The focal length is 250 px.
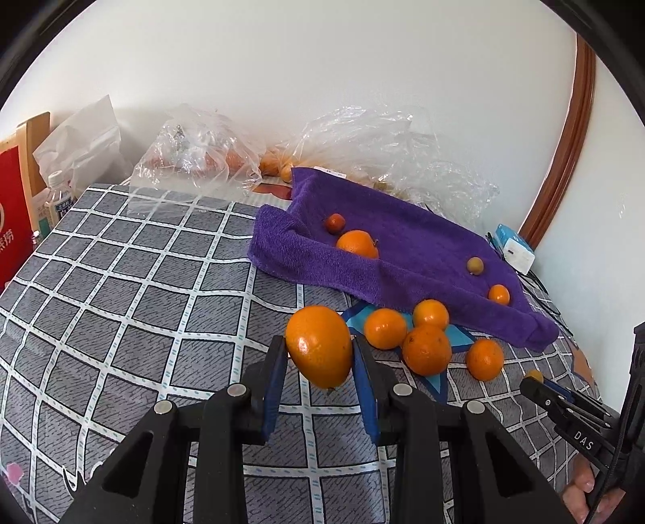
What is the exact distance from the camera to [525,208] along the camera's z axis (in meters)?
0.524

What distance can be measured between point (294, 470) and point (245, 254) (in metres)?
0.170

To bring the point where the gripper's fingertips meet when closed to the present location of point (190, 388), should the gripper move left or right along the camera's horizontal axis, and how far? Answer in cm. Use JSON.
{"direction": "left", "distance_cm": 7.1}

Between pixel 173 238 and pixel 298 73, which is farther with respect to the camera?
pixel 298 73

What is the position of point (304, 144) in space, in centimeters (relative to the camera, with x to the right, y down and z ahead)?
(-2.5, -23.4, 38.3)

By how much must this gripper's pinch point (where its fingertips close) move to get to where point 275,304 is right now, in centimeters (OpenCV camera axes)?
(-3.3, -1.6, 5.4)

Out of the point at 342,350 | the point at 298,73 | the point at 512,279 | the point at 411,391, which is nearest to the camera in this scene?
the point at 411,391

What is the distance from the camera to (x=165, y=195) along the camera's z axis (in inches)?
9.31

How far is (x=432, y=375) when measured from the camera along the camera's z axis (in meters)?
0.162

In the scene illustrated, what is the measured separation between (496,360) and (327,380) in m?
0.168

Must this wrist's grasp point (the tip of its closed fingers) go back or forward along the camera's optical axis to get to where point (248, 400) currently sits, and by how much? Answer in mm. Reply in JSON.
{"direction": "back", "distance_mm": 57}

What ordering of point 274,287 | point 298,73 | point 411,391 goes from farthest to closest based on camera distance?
point 298,73 → point 274,287 → point 411,391

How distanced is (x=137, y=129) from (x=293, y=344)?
0.602 m

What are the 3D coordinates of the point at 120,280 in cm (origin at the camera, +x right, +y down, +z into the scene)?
(-15.7, 0.1, 15.1)

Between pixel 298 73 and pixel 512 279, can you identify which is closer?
pixel 512 279

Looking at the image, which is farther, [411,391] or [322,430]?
[322,430]

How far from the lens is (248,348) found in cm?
14.7

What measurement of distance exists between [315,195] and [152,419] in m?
0.290

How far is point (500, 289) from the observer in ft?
0.863

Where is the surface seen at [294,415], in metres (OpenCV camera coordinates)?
(-0.013, 0.076, 0.124)

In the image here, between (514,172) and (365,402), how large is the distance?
28.18 inches

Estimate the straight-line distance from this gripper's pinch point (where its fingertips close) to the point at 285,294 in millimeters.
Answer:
75

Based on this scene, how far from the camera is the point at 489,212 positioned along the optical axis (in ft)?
1.749

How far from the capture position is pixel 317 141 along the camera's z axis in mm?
388

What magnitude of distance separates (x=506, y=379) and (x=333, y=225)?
0.255 meters

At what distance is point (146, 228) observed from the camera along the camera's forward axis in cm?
20.1

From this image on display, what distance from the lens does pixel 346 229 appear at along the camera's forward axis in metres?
0.300
